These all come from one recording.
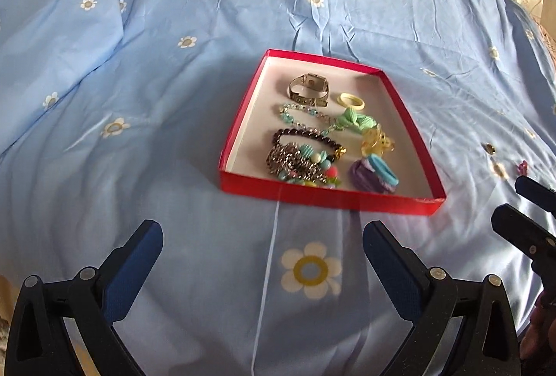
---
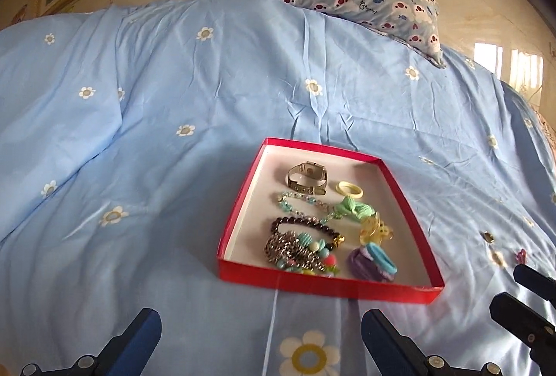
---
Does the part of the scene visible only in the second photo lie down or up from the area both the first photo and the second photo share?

up

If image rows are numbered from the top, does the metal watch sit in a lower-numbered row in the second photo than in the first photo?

no

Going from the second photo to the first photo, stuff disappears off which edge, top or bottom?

top

